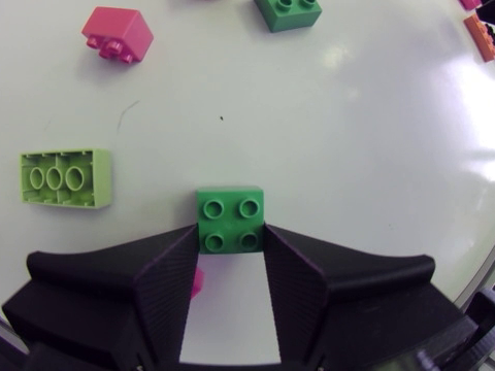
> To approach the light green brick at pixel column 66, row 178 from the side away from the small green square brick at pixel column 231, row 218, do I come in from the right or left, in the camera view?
Left.
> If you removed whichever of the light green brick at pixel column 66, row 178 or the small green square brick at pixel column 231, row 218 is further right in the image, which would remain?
The light green brick.
